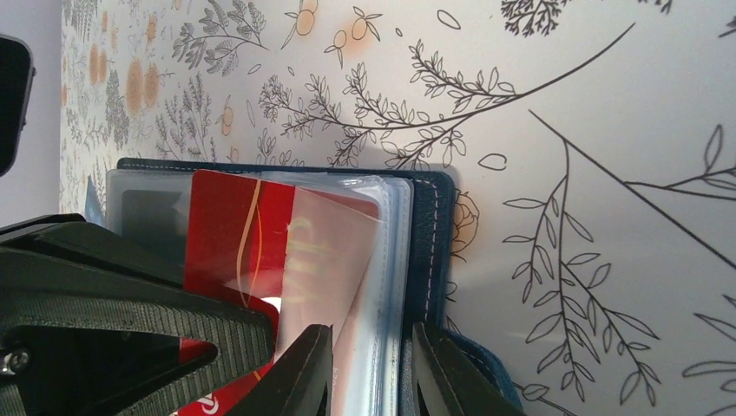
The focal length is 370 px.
Query: Tell me which of the surface at x=456, y=357 and the surface at x=200, y=269 sits nearer to the lens.
Result: the surface at x=456, y=357
Query: I need to know which is nearer the camera, the surface at x=716, y=374 or the surface at x=335, y=28.
Result: the surface at x=716, y=374
Query: Is the surface at x=292, y=384 out past 40 mm from the camera?
Result: yep
Query: How far does the camera sit from the surface at x=142, y=49?
Result: 265 mm
Query: What's the length of the vector from the surface at x=459, y=200 to the surface at x=456, y=357?
Result: 38 mm
Query: Tell me how far into the scene the surface at x=459, y=200 sits, measured from the camera.
Result: 94 mm
Query: For the log: distance between the surface at x=200, y=269 and the surface at x=142, y=49?
Result: 231 mm
Query: How far off is the surface at x=292, y=384 from the surface at x=716, y=374?
Result: 71 mm
